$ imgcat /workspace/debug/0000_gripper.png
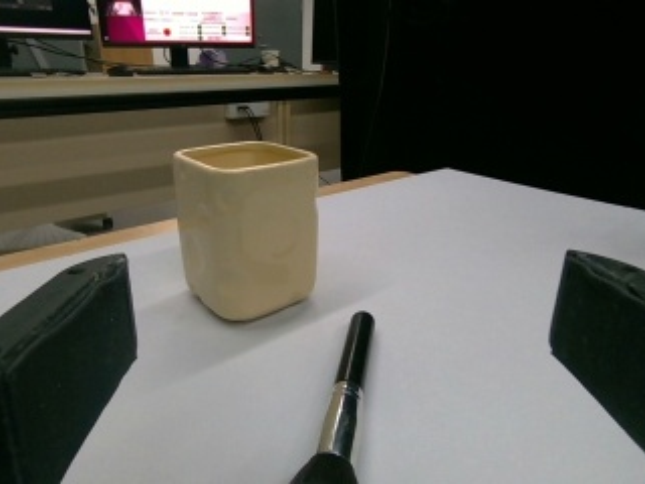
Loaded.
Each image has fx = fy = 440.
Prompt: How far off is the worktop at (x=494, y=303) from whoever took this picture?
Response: 34.4 centimeters

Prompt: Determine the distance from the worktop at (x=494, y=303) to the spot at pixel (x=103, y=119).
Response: 136.3 centimeters

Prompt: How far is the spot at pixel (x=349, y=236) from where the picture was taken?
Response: 46.9 centimeters

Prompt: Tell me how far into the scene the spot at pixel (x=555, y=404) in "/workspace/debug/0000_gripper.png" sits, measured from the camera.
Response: 24.5 centimeters

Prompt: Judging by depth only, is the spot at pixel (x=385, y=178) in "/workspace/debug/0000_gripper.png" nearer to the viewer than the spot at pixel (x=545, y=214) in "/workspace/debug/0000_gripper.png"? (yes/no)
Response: No

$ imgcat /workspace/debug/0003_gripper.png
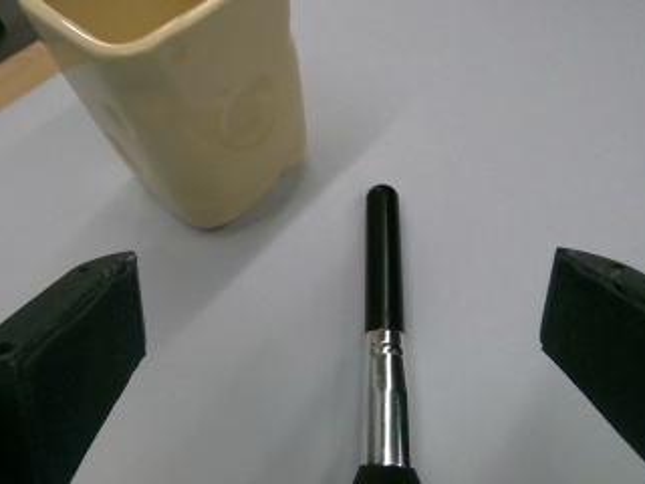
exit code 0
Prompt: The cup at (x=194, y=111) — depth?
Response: 16.6 centimeters

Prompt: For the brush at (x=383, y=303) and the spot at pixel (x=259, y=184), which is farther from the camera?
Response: The spot at pixel (x=259, y=184)

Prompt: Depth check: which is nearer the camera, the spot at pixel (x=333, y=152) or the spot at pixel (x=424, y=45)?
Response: The spot at pixel (x=333, y=152)

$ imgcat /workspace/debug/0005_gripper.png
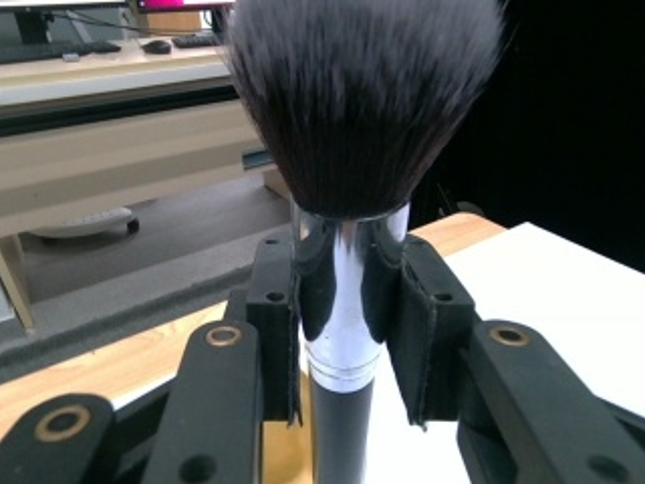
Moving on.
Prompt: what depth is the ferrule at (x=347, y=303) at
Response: 8.8 centimeters

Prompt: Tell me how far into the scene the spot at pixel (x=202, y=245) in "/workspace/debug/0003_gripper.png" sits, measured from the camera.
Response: 22.8 centimeters

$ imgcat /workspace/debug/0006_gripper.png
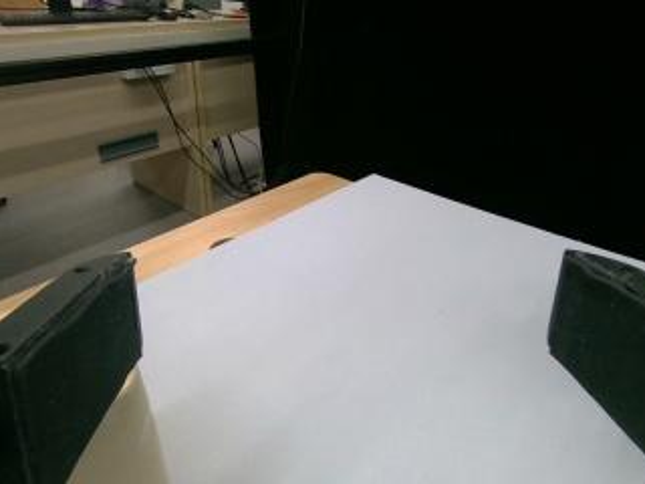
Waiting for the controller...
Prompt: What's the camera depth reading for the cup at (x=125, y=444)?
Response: 17.2 centimeters

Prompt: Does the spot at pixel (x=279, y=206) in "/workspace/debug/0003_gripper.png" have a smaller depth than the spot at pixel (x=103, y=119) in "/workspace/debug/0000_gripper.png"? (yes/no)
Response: Yes

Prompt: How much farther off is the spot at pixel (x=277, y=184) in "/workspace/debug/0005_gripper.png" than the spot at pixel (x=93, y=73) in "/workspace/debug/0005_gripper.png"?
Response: 103.3 centimeters

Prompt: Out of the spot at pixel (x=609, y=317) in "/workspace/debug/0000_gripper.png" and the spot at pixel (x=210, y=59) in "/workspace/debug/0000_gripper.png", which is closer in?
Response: The spot at pixel (x=609, y=317) in "/workspace/debug/0000_gripper.png"

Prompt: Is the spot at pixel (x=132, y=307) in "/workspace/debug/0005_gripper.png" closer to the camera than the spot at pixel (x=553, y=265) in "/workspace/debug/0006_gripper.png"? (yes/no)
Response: No

